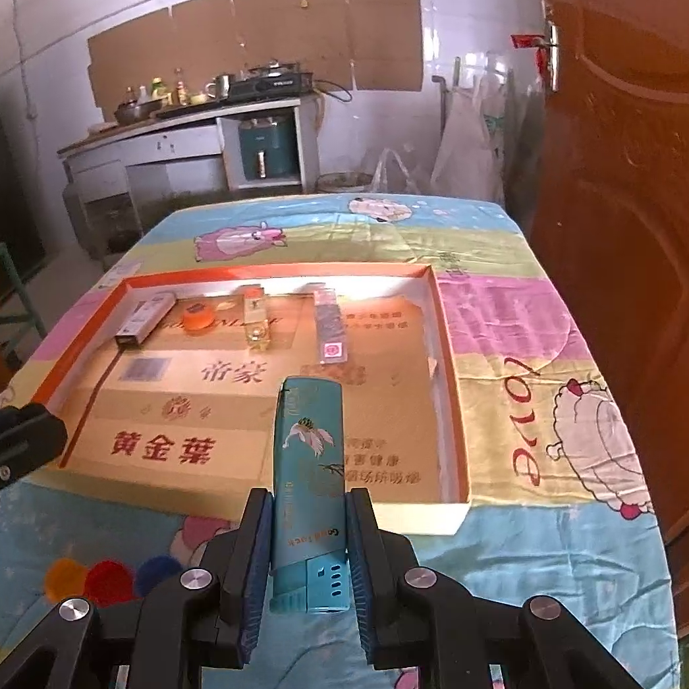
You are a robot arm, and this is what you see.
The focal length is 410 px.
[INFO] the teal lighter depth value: 10.9 cm
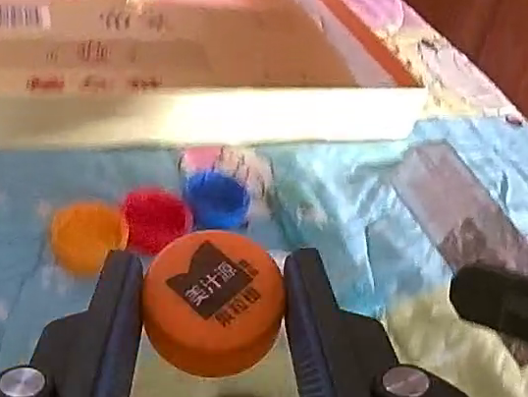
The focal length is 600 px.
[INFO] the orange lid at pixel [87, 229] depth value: 23.3 cm
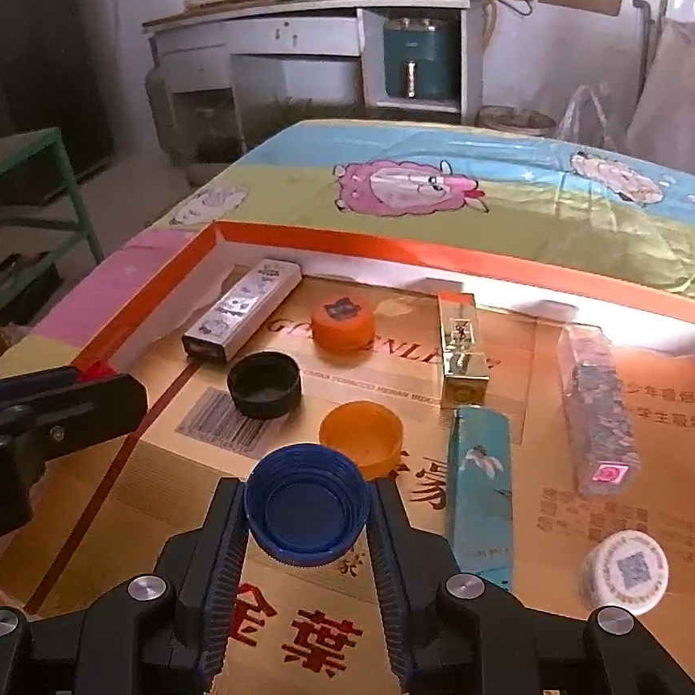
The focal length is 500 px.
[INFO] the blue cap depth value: 11.7 cm
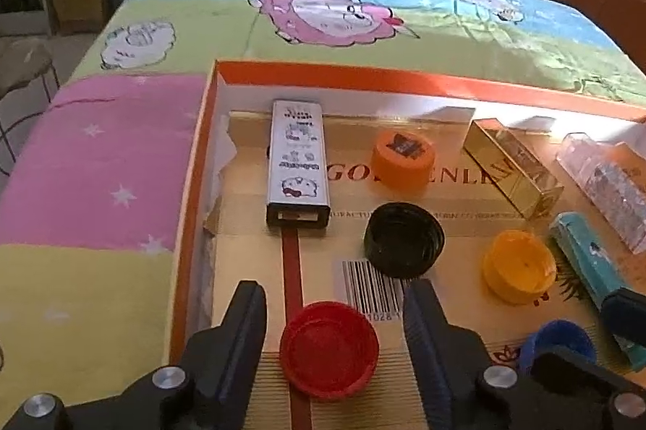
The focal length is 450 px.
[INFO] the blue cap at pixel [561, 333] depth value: 14.3 cm
